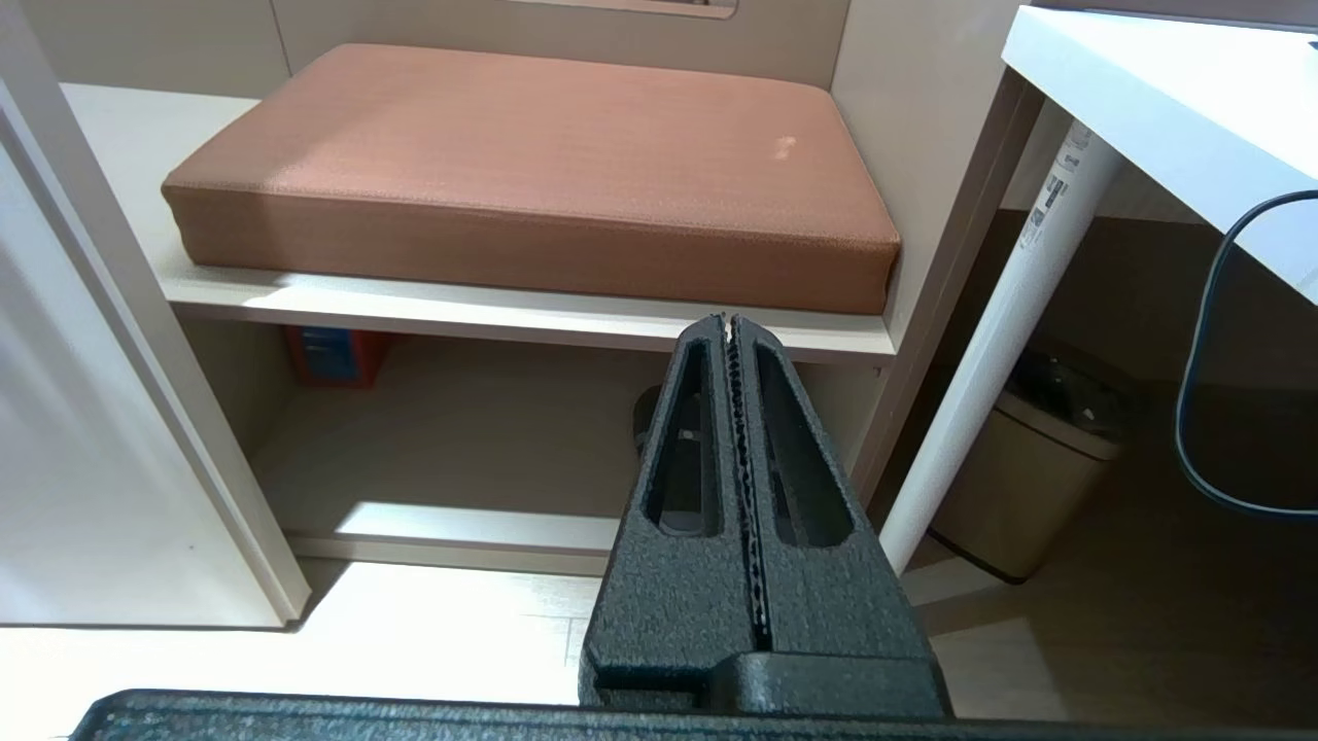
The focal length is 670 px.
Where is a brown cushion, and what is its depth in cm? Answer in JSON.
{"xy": [534, 165], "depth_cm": 65.2}
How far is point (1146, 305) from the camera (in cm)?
112.1
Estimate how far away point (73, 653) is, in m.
0.770
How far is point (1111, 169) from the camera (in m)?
0.418
